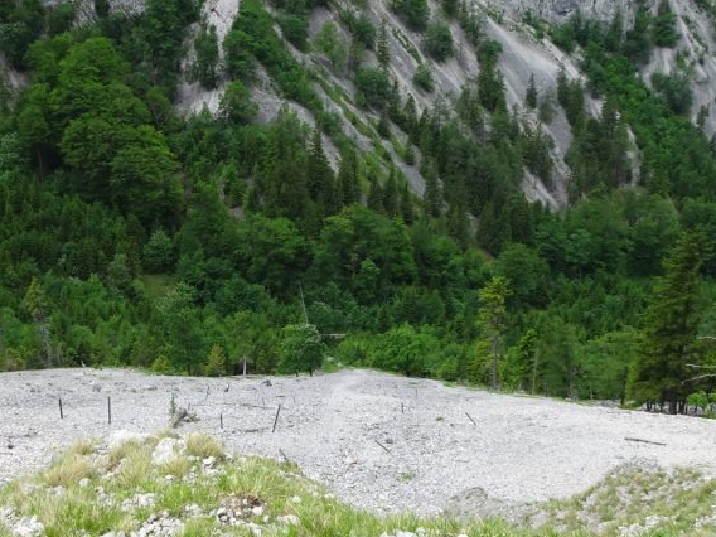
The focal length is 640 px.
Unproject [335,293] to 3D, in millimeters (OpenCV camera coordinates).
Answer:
(-2109, 1967, 55806)

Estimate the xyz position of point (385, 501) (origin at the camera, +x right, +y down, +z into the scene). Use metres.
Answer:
(0.60, 5.92, 17.32)

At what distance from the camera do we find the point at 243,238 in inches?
2187

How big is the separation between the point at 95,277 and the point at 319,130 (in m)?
38.5

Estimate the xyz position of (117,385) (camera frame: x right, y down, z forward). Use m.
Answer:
(-11.90, 5.70, 31.12)

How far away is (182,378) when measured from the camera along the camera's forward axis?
113 feet

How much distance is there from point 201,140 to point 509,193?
38.5m

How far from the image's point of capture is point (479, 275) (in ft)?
217

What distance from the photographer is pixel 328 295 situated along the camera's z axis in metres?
55.6

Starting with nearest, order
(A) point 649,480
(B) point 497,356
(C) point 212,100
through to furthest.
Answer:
(A) point 649,480 → (B) point 497,356 → (C) point 212,100

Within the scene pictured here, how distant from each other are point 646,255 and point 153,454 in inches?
3067

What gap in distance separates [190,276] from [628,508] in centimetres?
4157

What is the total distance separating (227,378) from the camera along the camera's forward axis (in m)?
36.5

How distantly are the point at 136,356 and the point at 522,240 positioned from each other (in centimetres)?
5132

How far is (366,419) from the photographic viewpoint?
2769cm

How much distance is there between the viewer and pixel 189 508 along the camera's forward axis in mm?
9469

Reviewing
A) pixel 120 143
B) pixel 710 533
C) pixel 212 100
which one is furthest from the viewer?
pixel 212 100

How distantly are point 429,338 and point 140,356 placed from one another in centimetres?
2233

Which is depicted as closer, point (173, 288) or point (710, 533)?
point (710, 533)

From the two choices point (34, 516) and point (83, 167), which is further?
point (83, 167)

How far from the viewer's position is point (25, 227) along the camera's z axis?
47750mm

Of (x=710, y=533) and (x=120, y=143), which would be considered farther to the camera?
(x=120, y=143)

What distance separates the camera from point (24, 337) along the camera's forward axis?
3507 cm
